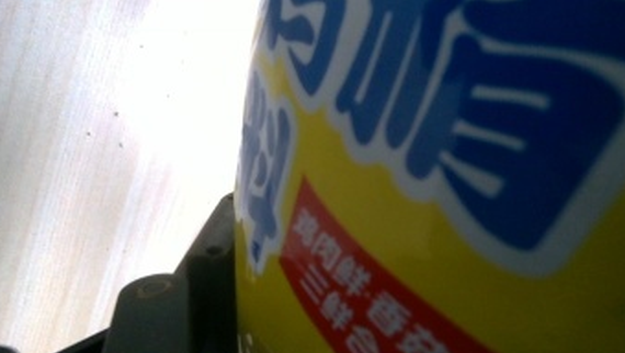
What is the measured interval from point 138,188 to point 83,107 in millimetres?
67

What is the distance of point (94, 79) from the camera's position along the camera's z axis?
0.168 meters

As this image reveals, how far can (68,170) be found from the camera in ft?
0.557

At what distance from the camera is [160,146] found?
23.2 cm

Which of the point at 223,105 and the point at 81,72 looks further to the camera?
the point at 223,105

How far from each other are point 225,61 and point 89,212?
0.453 ft

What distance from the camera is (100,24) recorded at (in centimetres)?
16.2

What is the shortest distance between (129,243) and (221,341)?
171 mm

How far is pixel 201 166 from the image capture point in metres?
0.290

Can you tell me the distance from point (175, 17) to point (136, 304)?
0.179 metres

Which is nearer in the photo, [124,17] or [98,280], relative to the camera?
[124,17]

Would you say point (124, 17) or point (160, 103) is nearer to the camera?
point (124, 17)

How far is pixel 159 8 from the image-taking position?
0.197m

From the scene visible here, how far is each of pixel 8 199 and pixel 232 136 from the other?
0.195 meters

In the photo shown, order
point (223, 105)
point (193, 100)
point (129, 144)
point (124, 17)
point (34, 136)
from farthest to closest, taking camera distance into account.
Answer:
point (223, 105)
point (193, 100)
point (129, 144)
point (124, 17)
point (34, 136)

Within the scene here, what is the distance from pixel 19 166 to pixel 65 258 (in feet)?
0.185

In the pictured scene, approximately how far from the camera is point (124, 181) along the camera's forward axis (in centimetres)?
20.9

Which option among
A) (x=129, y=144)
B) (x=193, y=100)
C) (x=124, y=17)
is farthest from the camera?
(x=193, y=100)

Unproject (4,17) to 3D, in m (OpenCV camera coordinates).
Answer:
(-0.095, -0.049, 0.126)

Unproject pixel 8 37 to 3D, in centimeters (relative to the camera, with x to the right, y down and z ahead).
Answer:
(-9.7, -4.4, 12.8)

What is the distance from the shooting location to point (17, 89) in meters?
0.137

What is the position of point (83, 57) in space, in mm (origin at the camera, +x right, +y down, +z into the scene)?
(-90, -47, 159)

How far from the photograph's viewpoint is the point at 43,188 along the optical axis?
0.159m
